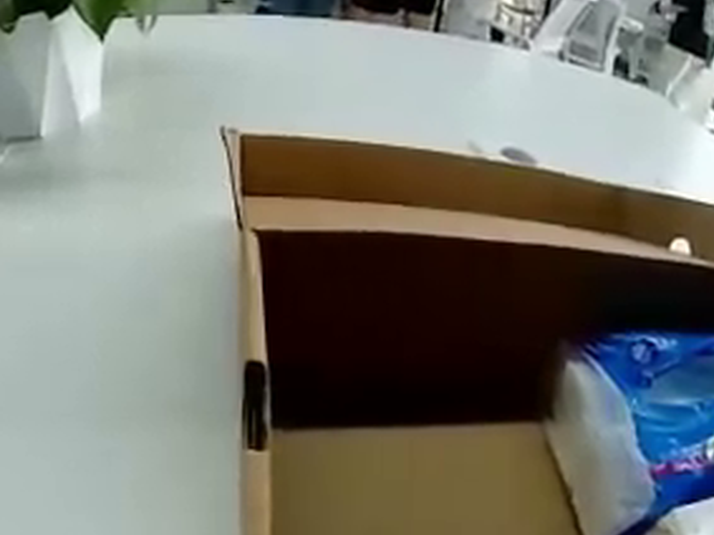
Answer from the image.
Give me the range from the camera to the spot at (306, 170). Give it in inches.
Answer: approx. 13.1 inches
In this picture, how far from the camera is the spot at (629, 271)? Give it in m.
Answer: approx. 0.230 metres
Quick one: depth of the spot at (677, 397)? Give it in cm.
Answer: approx. 20.7 centimetres
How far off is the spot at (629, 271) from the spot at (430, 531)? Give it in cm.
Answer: approx. 14.9 centimetres
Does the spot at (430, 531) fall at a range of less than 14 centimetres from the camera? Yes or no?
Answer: no
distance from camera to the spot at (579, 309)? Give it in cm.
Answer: approx. 23.6 centimetres
